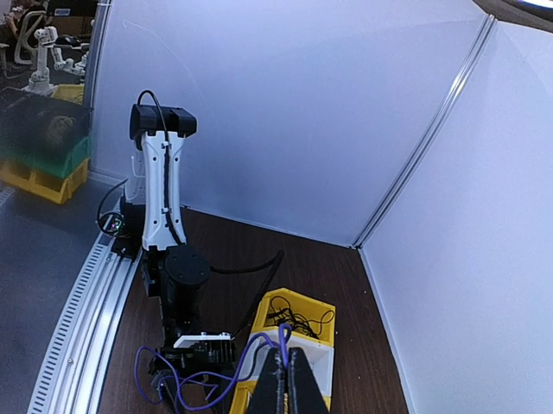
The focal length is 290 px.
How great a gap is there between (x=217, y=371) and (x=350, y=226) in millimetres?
834

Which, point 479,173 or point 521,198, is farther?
point 479,173

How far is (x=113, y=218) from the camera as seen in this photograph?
2.364 feet

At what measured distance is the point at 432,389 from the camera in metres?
0.57

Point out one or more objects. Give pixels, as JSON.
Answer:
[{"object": "purple cable", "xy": [244, 354]}]

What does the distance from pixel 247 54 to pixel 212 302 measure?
2.040 ft

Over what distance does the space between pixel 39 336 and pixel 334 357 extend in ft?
2.20

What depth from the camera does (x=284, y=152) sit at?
2.829 ft

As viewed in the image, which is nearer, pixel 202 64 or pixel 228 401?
pixel 228 401

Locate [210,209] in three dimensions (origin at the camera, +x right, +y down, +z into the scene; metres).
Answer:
(-0.232, 0.013, 0.953)

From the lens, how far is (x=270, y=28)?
0.64 m

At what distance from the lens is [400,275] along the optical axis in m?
0.84

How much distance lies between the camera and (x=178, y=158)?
414 mm

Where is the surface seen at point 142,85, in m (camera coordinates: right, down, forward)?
(-0.379, -0.327, 0.697)

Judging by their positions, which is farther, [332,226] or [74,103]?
[332,226]

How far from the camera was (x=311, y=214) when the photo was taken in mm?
1011

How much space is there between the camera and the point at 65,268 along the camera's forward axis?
54.2 centimetres

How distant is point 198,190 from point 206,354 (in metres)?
0.71
